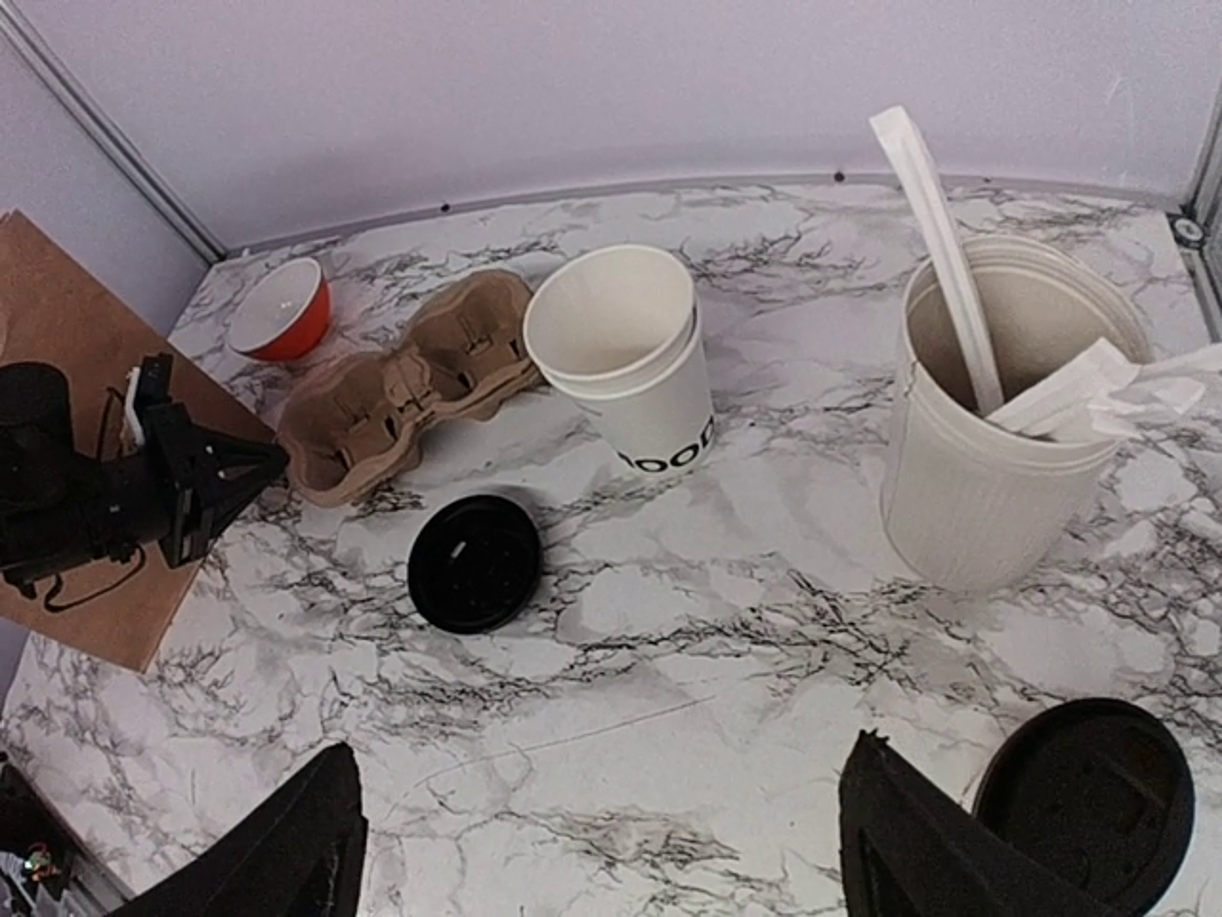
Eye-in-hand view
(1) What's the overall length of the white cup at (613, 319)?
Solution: About 13.1 centimetres
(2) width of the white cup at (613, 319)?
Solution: About 7.5 centimetres
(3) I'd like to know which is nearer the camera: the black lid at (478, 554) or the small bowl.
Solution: The black lid
